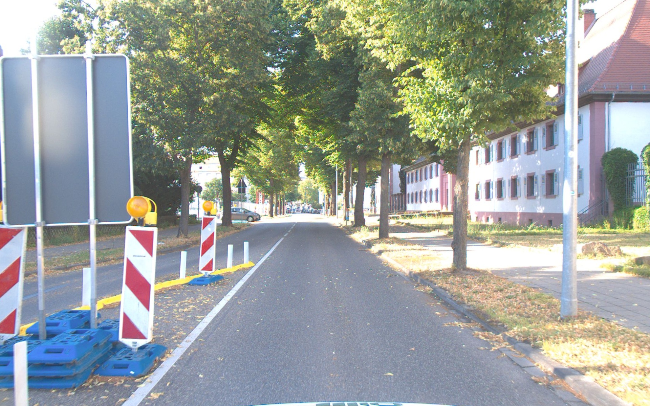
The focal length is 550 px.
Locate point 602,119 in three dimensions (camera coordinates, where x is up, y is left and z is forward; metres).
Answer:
(4.16, -14.82, 29.73)

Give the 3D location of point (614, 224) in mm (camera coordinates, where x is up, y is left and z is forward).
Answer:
(-1132, -13787, 26538)

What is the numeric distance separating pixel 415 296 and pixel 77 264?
877 centimetres

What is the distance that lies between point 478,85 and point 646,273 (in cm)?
476

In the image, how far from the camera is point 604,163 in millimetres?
27938

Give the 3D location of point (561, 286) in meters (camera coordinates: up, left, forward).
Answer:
(-1.44, -4.02, 9.52)

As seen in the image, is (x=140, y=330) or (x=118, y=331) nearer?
(x=140, y=330)

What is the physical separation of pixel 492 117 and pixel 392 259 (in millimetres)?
5618

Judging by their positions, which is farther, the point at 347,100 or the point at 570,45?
the point at 347,100

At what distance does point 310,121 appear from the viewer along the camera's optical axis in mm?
39187

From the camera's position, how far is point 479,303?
813 cm

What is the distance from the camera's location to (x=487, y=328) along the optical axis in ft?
23.0

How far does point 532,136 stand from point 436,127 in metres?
29.8

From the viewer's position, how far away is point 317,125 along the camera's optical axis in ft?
131

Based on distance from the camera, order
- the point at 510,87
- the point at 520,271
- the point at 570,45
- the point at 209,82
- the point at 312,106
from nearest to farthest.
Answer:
the point at 570,45, the point at 510,87, the point at 520,271, the point at 209,82, the point at 312,106

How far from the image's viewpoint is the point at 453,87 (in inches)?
431

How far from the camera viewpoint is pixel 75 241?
2048 cm

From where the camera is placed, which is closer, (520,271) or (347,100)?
(520,271)

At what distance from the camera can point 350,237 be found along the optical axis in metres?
27.4

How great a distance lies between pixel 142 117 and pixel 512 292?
51.7ft

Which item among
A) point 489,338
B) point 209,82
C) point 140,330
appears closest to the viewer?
point 140,330

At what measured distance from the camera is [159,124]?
20.7 metres

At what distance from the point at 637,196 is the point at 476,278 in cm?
2370
